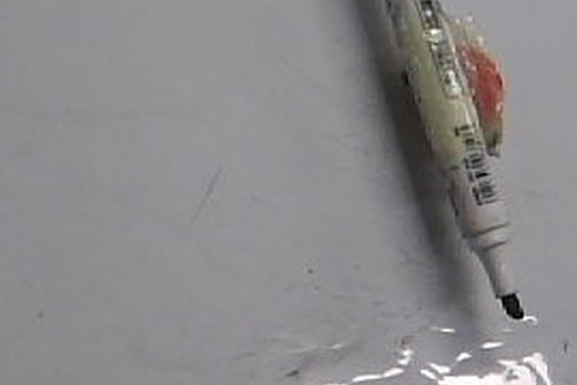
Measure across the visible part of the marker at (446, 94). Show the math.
True span ≈ 1.6 cm
Opposite edges: (417, 104), (468, 87)
Span in pixels = √((468 - 417)² + (104 - 87)²) = 54 px
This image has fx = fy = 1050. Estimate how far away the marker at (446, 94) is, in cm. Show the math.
Depth = focal length · true span / span in pixels = 1050 · 1.6 / 54 = 31.1 cm
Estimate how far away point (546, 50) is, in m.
0.338
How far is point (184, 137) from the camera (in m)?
0.300
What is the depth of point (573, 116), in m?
0.336
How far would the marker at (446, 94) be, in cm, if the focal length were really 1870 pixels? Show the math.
Depth = focal length · true span / span in pixels = 1870 · 1.6 / 54 = 55.4 cm
